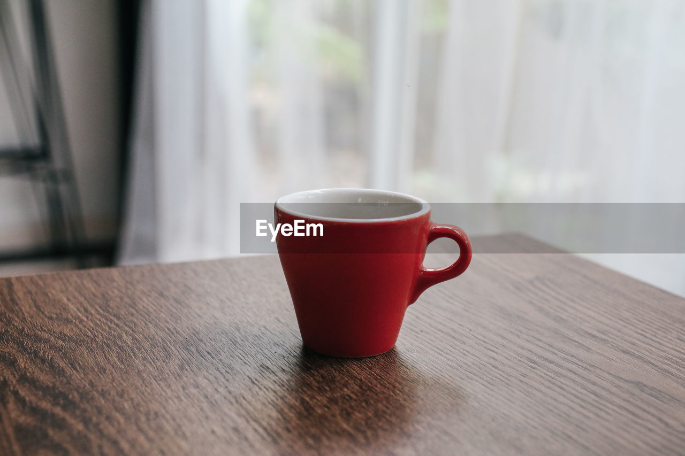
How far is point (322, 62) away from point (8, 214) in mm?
1268

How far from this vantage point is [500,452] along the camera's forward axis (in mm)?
317

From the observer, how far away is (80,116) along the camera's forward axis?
6.87ft

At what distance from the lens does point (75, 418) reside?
0.33m

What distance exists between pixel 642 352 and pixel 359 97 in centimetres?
137

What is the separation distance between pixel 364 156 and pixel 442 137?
399 millimetres

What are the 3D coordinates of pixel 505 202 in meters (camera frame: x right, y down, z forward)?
(0.36, -0.06, 1.25)

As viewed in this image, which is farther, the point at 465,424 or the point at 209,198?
the point at 209,198

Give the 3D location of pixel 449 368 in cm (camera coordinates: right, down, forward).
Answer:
(8, 10, 41)

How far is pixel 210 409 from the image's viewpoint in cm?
35

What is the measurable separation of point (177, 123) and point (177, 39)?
0.81 ft

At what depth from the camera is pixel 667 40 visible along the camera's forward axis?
2.95 feet

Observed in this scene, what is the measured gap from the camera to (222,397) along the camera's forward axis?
0.36m

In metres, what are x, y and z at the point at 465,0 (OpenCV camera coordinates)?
(0.28, -0.52, 1.30)

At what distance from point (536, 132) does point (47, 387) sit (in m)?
1.02

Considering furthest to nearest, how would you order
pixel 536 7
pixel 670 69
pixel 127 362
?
pixel 536 7, pixel 670 69, pixel 127 362

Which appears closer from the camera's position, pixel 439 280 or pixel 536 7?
pixel 439 280

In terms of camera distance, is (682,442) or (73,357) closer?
(682,442)

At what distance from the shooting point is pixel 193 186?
1814 millimetres

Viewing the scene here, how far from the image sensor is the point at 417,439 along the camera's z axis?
1.07ft

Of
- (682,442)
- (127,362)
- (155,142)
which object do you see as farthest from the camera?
(155,142)

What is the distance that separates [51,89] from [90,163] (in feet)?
1.11

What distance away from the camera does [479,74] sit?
50.5 inches
